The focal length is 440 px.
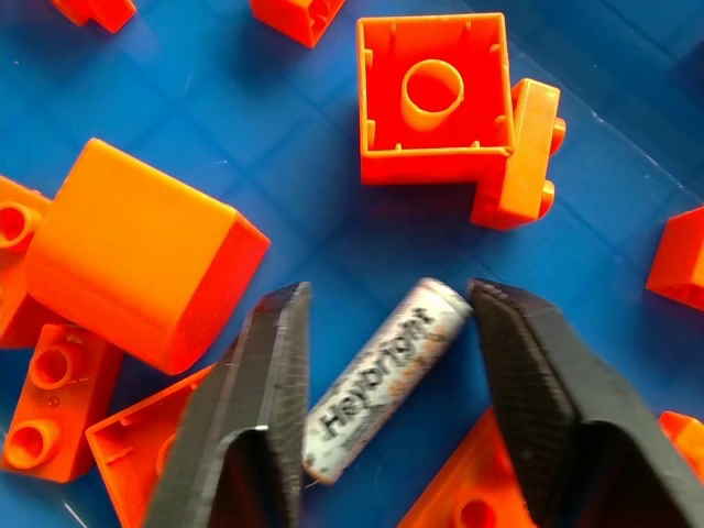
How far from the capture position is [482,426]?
95mm

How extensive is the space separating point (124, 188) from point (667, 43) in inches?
5.75

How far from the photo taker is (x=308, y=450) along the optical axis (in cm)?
9.1

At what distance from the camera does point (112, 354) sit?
10.4 cm

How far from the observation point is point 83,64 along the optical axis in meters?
0.13

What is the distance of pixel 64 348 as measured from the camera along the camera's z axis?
0.10 m

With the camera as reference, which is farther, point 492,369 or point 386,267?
point 386,267

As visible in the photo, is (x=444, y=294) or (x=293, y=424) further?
(x=444, y=294)

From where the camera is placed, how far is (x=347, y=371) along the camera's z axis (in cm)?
9.7

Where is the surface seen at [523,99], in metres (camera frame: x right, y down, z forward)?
(0.041, -0.038, 0.100)

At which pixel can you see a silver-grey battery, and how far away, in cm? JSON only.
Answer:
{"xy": [380, 392], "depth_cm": 9.3}

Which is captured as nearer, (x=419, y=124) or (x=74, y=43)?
(x=419, y=124)

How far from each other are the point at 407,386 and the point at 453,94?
2.64 inches

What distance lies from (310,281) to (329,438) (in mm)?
39

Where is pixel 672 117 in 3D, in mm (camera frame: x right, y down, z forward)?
(89, -40, 117)

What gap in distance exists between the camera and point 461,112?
0.338ft

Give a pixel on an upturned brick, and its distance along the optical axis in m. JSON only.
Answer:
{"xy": [436, 94], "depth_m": 0.102}

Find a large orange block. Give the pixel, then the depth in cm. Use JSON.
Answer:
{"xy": [133, 254], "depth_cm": 8.5}

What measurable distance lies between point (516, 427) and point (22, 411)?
10.6 cm

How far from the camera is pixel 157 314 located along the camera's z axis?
0.08 metres
